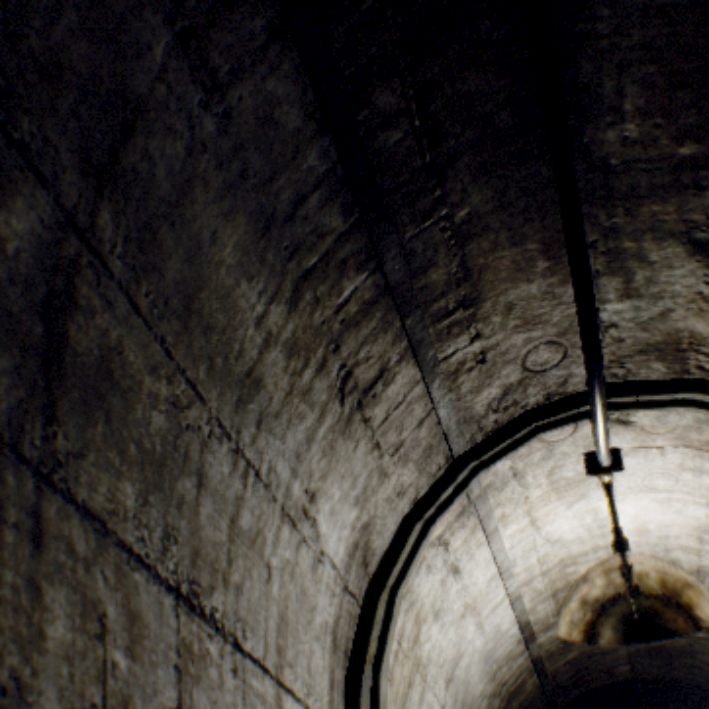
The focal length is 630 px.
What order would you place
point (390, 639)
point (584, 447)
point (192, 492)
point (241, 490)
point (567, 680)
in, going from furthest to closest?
point (567, 680) → point (584, 447) → point (390, 639) → point (241, 490) → point (192, 492)

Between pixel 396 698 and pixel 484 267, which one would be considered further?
pixel 396 698

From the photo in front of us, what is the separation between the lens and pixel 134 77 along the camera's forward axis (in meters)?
0.92

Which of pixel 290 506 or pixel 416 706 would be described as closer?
pixel 290 506

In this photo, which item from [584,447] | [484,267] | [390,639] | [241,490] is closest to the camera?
[241,490]

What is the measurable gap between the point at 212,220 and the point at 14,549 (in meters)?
0.54

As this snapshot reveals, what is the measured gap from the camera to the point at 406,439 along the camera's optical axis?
1.57m

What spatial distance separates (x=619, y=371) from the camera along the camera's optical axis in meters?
1.57

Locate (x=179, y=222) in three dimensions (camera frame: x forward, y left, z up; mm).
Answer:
(1028, 266, 207)

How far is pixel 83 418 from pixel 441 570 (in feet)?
4.54

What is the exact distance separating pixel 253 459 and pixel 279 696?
526 millimetres

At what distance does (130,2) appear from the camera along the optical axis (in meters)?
0.88

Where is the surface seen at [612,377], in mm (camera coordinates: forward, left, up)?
(1590, -689, -60)

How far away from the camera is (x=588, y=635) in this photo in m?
1.65

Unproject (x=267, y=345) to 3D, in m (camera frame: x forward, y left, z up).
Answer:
(1.22, 0.16, 0.02)

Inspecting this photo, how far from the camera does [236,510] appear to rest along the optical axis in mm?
1241

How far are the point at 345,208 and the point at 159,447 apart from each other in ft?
1.74

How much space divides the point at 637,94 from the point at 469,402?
81 cm

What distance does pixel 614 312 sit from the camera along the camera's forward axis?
144 cm

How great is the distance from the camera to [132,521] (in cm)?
102

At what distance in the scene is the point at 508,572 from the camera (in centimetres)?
219

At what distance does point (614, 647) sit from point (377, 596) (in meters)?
1.85
